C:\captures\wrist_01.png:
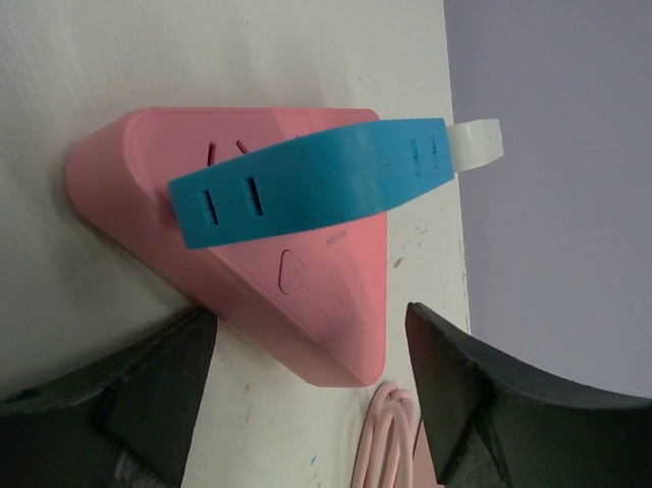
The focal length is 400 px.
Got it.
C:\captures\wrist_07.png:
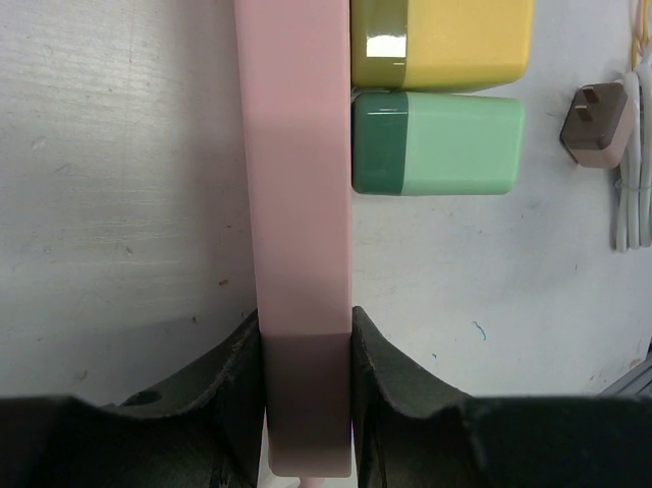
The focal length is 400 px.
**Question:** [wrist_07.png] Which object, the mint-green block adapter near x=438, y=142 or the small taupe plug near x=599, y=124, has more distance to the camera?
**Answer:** small taupe plug

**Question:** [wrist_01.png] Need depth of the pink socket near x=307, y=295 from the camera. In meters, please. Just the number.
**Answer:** 0.132

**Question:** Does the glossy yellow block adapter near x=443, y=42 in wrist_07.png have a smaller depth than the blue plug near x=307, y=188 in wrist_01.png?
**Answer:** No.

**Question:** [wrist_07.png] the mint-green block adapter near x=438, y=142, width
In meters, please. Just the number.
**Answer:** 0.026

